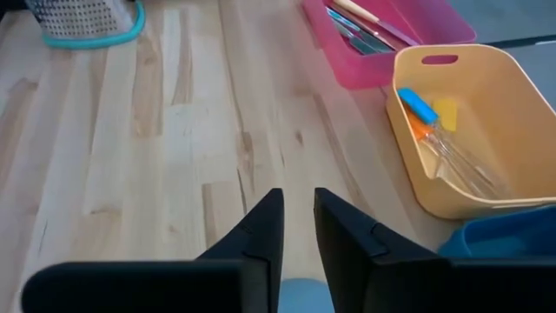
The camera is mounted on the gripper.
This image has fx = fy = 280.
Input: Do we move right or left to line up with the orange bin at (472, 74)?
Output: Right, as far as I can tell.
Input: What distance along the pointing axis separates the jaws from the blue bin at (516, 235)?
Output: Roughly 5.8 inches ahead of the tips.
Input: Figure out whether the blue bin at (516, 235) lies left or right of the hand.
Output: Should be right.
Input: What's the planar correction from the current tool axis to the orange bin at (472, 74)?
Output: You'd move 9.6 inches right and 1.0 inches up.
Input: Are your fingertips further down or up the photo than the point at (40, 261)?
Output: In the photo, the fingertips appear further up.
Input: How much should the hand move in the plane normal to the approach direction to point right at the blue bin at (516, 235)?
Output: You'd move 9.4 inches right and 4.9 inches down.
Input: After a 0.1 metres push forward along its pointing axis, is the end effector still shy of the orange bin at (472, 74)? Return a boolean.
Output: True
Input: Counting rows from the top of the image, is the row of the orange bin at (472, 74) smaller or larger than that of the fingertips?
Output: The row number is smaller for the orange bin at (472, 74).
